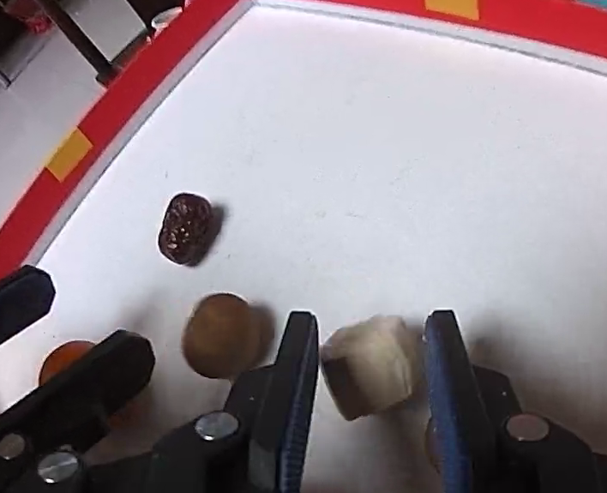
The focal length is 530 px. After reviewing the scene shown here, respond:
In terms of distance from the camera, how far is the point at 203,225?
0.619ft

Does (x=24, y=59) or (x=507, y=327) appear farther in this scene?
(x=24, y=59)

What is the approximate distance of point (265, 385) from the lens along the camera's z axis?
92mm

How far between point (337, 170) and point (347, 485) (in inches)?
4.26

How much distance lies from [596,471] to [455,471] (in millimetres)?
21

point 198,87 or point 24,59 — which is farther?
point 24,59

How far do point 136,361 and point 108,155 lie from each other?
0.155 m

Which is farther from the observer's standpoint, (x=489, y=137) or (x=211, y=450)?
(x=489, y=137)

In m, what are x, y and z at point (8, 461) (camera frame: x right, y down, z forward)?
(-0.062, 0.045, 0.090)

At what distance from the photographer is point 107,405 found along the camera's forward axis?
123 millimetres

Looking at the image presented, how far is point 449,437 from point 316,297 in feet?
0.300

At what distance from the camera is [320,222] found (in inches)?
7.13

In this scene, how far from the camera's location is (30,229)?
23.7cm

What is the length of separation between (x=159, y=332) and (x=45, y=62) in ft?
10.860

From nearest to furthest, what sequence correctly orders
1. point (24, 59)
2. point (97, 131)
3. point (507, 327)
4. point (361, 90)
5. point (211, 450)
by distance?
point (211, 450) → point (507, 327) → point (361, 90) → point (97, 131) → point (24, 59)

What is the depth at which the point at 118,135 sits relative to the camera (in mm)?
252

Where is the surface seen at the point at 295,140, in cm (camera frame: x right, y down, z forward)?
(-0.4, -4.2, 20.6)

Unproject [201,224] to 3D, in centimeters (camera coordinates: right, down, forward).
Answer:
(-3.7, -0.8, 18.8)

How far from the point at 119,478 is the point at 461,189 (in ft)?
0.434

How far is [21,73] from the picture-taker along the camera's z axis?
3002mm

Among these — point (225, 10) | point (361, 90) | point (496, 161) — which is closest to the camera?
point (496, 161)

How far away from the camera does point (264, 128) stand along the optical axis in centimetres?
21.8

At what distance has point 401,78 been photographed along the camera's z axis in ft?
0.651
